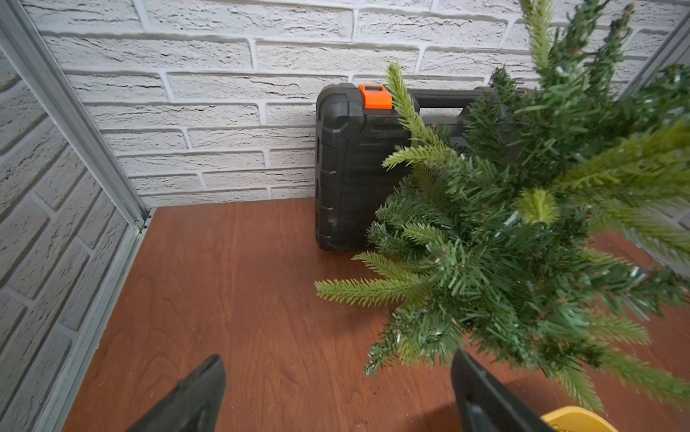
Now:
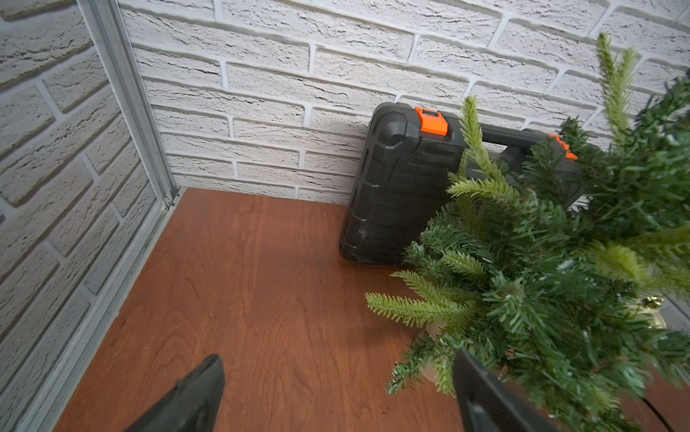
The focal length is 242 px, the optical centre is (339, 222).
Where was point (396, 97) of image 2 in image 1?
[348, 78]
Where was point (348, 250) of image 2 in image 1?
[324, 241]
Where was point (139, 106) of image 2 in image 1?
[87, 134]
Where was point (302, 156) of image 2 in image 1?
[267, 155]
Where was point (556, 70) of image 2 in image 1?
[506, 22]
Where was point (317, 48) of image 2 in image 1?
[256, 41]
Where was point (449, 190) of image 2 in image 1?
[383, 164]
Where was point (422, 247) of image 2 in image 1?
[383, 226]
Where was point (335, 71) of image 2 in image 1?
[280, 62]
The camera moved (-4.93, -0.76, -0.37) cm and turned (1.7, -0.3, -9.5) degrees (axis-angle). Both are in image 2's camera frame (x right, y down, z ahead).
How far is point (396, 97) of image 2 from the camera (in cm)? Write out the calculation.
Match in image 1: (348, 78)
Lens distortion: small, but non-square pixels can throw off triangulation
Depth by eye ≈ 46.3 cm
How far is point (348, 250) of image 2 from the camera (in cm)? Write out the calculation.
Match in image 1: (324, 241)
Lens distortion: small
Corrected for the turn = (324, 241) rotated by (-1.7, 0.3, 9.5) degrees = (322, 246)
Shift in x = 322 - 348 = -26 px
Pixels from centre = 322 - 339 = -17 px
Depth = (focal length × move right - pixels from centre × move ahead) / shift = (242 × (-4.93) - (-17) × (-0.37)) / (-26) = (-1193.06 - 6.29) / (-26) = -1199.35 / (-26) = 46.1 cm
